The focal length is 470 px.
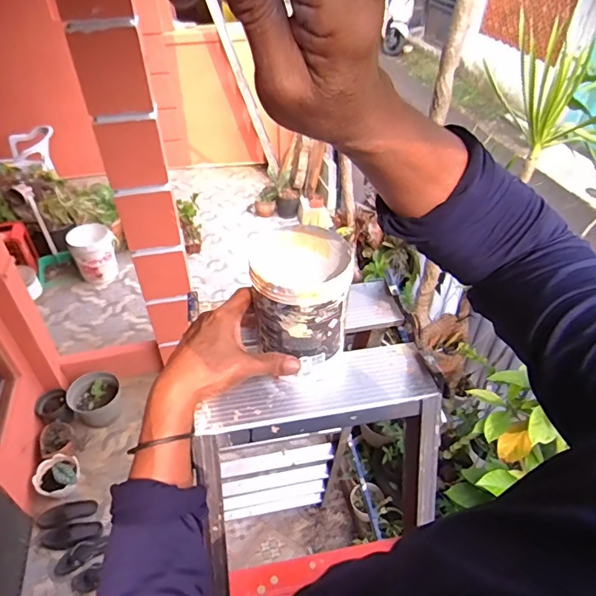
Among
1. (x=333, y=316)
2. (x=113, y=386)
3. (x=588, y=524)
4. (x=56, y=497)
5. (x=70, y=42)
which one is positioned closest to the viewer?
(x=588, y=524)

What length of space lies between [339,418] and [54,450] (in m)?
2.333

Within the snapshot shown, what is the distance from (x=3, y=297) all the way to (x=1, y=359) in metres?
0.315

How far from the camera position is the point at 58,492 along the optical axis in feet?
7.467

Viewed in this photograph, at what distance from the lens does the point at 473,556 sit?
267mm

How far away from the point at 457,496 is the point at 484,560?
3.303 ft

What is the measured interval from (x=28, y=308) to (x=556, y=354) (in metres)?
2.542

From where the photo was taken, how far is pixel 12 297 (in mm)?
2270

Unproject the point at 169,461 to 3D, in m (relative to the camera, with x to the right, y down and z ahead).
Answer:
(-0.116, 0.146, 0.422)

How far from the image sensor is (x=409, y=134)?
0.999 ft

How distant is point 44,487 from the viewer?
228.5cm

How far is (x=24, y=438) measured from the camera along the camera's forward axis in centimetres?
232.5

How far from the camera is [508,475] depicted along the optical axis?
101.2 centimetres

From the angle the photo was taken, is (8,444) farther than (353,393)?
Yes

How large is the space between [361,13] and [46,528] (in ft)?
8.513

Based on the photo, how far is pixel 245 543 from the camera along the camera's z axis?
215.1 centimetres

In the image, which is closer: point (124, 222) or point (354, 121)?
point (354, 121)

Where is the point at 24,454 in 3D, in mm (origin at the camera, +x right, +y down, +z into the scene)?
(-1325, 761, 2277)

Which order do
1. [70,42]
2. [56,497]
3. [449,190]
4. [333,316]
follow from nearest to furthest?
[449,190] < [333,316] < [70,42] < [56,497]

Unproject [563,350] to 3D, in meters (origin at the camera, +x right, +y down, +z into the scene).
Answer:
(0.170, 0.033, 0.301)

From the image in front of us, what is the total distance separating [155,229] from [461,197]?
6.814 ft

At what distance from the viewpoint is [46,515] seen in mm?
2219

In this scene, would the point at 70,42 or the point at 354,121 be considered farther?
the point at 70,42
